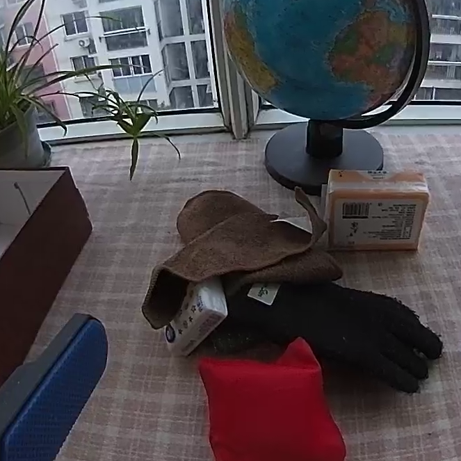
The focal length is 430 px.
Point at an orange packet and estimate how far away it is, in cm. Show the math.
Position in the image: (375, 220)
Endpoints: (323, 209), (425, 212)
Size in the image = sqrt((425 - 323)^2 + (212 - 209)^2) = 102 px
Actual size: about 11.1 cm
Distance from the camera = focal length * actual size / size in the image = 430 * 11.1 / 102 = 46.8 cm
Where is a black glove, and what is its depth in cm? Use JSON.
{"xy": [354, 327], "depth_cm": 35.9}
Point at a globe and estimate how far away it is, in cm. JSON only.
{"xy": [326, 25], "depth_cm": 38.3}
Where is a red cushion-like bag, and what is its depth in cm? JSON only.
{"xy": [274, 421], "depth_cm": 29.0}
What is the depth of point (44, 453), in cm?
7.0
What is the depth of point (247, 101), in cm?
67.1
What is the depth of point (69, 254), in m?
0.472
